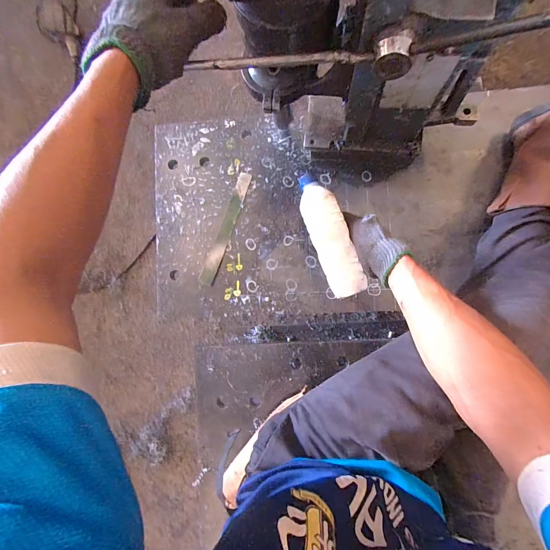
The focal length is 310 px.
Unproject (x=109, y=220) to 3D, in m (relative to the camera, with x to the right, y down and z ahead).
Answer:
(-0.854, -0.281, 1.581)

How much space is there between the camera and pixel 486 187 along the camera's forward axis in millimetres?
676

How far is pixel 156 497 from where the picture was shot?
138.5cm

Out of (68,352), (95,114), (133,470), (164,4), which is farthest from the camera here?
(133,470)

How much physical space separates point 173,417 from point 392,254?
4.530 feet

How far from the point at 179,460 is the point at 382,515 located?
1400mm

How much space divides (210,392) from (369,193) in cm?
58.1

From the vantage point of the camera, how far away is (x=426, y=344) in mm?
362

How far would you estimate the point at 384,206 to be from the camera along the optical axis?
0.698 m

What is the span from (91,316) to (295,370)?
4.049 feet

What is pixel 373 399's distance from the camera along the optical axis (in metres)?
0.385

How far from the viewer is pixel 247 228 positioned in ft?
2.337

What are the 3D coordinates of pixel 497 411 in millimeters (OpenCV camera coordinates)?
(200, 123, 274)

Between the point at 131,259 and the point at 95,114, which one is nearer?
the point at 95,114

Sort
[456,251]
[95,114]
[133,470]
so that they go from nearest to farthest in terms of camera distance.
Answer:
[95,114] < [456,251] < [133,470]

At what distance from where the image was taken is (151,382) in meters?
1.492

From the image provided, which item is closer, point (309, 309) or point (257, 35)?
point (257, 35)

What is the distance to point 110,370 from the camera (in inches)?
59.57

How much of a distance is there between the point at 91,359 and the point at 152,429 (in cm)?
45.0

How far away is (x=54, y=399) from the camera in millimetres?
160

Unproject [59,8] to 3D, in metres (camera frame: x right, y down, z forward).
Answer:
(-1.156, -1.430, 1.642)

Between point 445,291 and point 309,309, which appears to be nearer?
point 445,291

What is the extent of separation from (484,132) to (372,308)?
1.565 feet
